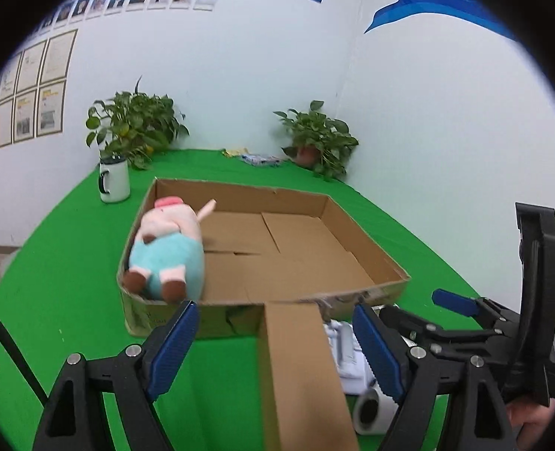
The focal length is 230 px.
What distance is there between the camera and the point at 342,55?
3.500 ft

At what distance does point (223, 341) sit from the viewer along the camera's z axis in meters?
0.251

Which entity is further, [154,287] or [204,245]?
[204,245]

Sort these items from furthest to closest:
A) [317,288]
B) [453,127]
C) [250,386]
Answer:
1. [453,127]
2. [317,288]
3. [250,386]

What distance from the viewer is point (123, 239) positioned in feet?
1.228

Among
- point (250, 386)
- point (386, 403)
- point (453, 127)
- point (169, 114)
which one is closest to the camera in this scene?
point (386, 403)

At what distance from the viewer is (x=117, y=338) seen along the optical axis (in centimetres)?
20.5

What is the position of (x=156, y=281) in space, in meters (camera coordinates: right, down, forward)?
(-0.126, 0.056, 0.209)

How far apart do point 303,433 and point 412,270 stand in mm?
526

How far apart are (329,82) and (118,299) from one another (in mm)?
1412

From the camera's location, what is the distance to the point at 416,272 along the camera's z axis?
516mm

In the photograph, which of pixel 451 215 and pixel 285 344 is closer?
pixel 285 344

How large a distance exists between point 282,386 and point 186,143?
1.215 m

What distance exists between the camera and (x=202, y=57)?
89.5cm

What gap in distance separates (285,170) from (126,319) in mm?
966

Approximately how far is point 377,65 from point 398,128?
409mm

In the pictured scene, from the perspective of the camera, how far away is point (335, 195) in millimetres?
918

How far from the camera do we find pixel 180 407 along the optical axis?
0.162 metres

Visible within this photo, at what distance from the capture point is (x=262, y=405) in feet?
0.606

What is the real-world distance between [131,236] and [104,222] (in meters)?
0.235

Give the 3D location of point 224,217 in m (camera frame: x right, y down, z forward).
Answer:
(-0.120, -0.019, 0.513)

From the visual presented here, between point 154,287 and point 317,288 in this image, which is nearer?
point 154,287

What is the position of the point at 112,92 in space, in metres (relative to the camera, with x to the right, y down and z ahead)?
(-0.840, -0.709, 0.806)
